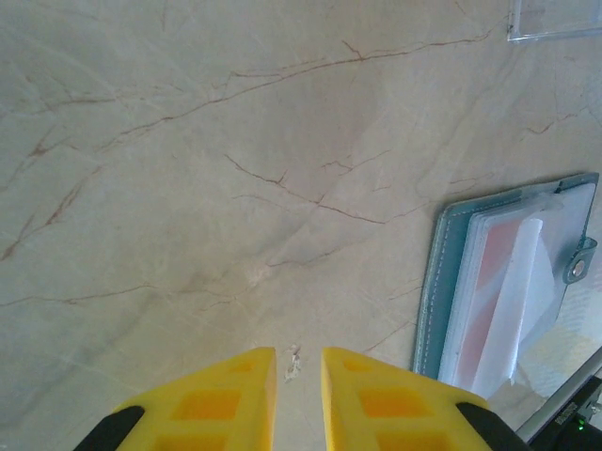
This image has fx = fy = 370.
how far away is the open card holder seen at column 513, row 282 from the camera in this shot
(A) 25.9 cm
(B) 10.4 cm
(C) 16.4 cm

C

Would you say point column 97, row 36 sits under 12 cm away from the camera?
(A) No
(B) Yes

B

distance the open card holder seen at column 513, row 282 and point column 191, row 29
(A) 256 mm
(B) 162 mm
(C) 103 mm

B

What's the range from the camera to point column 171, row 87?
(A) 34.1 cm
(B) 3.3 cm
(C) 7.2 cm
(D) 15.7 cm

C

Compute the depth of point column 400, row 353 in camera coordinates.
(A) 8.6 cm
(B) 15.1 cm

B

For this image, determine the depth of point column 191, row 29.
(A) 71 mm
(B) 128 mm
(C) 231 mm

A

